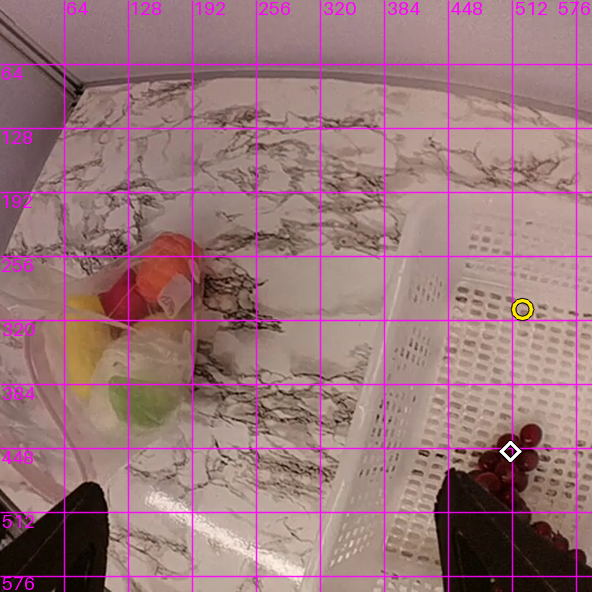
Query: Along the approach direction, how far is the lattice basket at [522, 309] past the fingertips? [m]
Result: 0.239 m.
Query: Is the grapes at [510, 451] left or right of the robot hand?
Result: Right.
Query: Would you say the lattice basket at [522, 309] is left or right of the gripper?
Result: Right.
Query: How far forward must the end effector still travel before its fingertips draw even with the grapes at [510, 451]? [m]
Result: 0.147 m.
